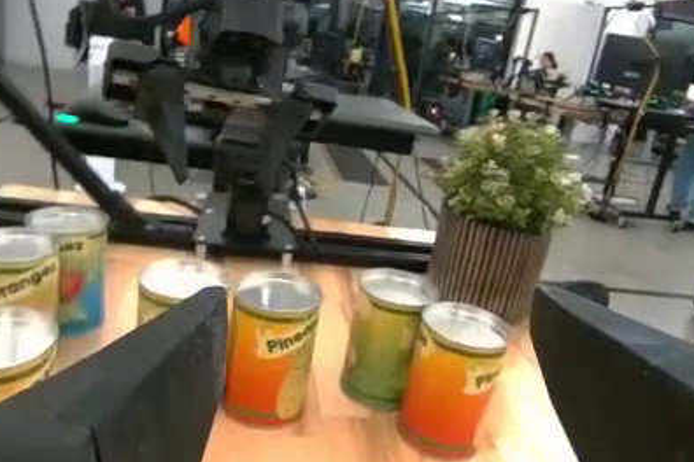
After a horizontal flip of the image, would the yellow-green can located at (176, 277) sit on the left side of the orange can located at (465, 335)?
No
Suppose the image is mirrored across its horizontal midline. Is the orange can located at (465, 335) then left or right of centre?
Right
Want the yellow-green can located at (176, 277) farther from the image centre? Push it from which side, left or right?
Right
